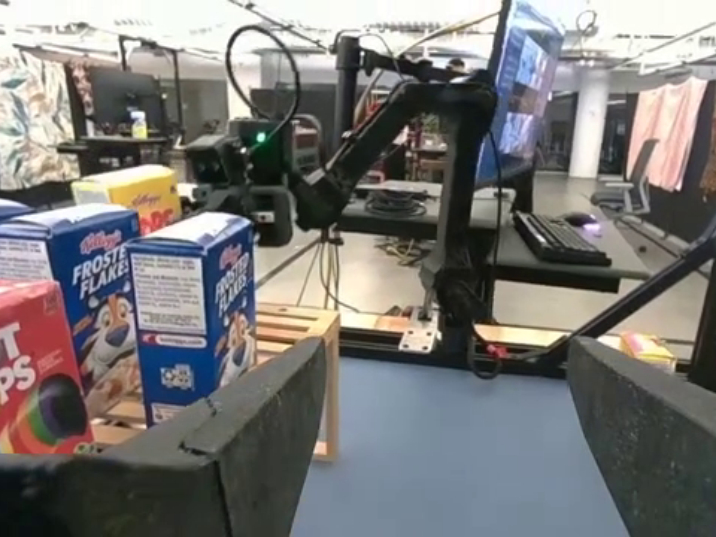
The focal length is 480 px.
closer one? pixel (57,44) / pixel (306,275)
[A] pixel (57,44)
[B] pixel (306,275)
B

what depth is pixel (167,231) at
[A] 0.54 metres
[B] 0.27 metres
B

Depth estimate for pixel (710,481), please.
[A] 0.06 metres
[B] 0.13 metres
A

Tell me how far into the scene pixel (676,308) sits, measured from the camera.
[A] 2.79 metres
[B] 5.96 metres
A

